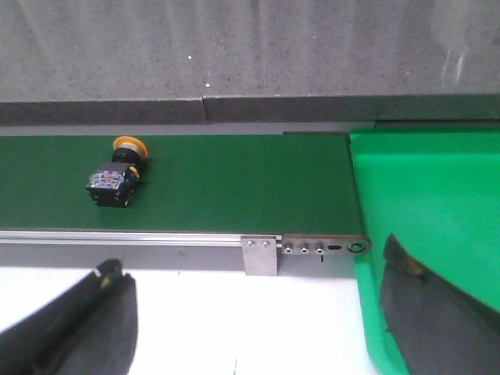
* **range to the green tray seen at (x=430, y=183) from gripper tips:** 427 millimetres
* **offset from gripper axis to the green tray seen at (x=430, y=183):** right by 220 millimetres and down by 104 millimetres
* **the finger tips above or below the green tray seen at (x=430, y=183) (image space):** below
